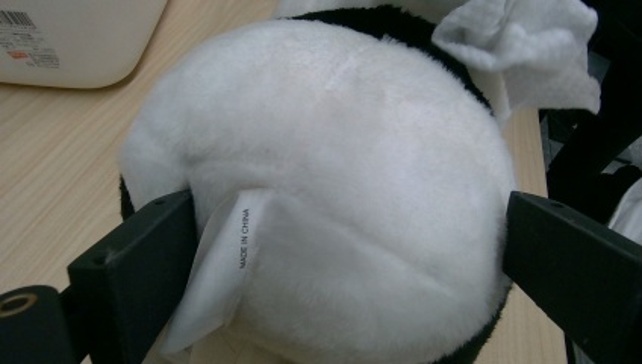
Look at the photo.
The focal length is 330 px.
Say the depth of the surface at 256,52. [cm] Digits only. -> 8.4
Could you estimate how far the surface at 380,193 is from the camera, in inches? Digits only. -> 2.7
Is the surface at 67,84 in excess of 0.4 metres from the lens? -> No.
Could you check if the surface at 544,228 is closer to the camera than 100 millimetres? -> Yes.
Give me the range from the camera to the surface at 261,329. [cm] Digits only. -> 7.1
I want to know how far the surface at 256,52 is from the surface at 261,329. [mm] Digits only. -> 67
